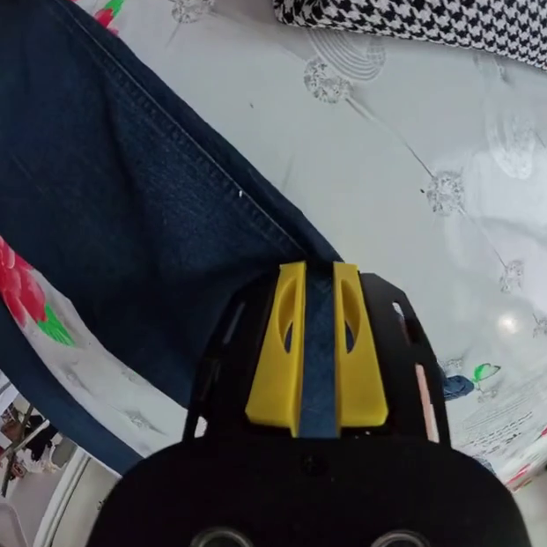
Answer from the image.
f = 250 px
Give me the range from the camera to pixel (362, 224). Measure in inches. 7.1 inches
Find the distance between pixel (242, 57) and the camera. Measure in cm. 14.0 centimetres
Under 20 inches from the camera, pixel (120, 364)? yep
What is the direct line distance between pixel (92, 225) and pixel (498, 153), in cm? 37.4 centimetres
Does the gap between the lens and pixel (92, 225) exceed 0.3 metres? nope
